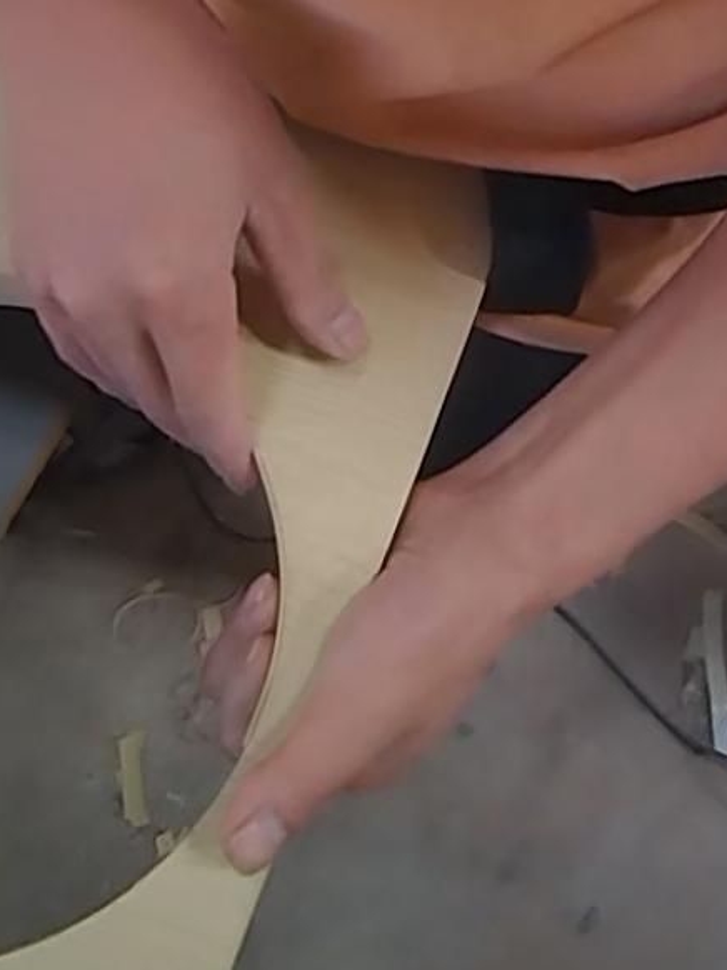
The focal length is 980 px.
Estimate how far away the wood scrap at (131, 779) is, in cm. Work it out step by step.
Edges: (130, 732), (136, 827)
Physical span ~ 11.7 cm
Span in the image = sqrt((136 - 130)**2 + (827 - 732)**2) = 95 px
Depth = focal length * physical span / span in the image = 980 * 11.7 / 95 = 120.7 cm
